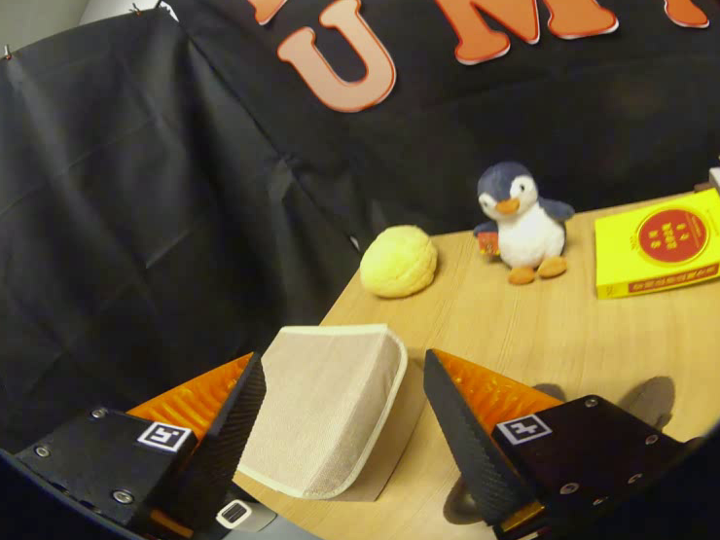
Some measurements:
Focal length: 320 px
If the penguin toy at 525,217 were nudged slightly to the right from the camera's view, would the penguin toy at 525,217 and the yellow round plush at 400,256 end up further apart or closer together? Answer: Further apart.
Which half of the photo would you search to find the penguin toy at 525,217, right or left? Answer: Right.
